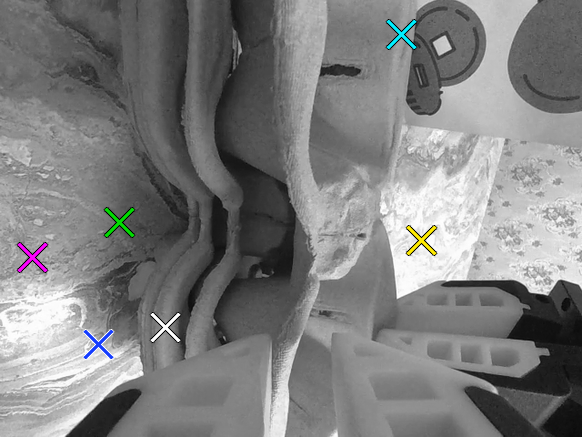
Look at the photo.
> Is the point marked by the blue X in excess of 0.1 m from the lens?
yep
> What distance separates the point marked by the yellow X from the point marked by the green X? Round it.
0.35 m
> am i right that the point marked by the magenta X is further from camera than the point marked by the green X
nope
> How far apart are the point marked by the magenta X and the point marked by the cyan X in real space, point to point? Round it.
0.14 m
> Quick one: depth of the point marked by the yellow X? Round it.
0.42 m
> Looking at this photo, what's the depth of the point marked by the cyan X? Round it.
0.10 m
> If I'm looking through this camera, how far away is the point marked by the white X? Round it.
0.11 m
